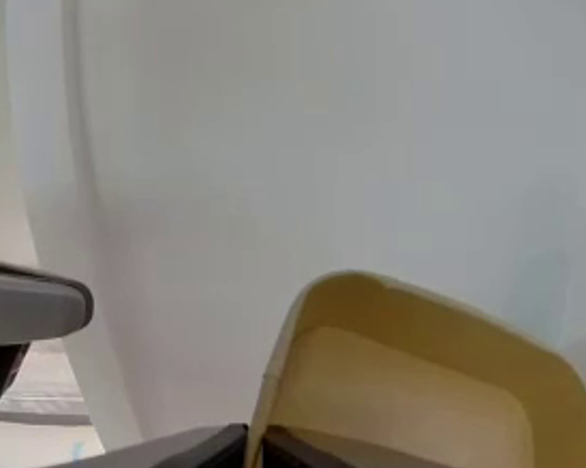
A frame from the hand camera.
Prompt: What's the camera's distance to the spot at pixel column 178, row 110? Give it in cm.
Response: 42 cm.

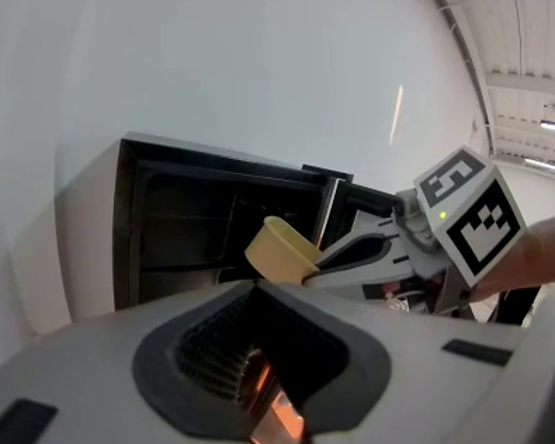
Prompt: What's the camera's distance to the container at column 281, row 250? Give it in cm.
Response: 24 cm.

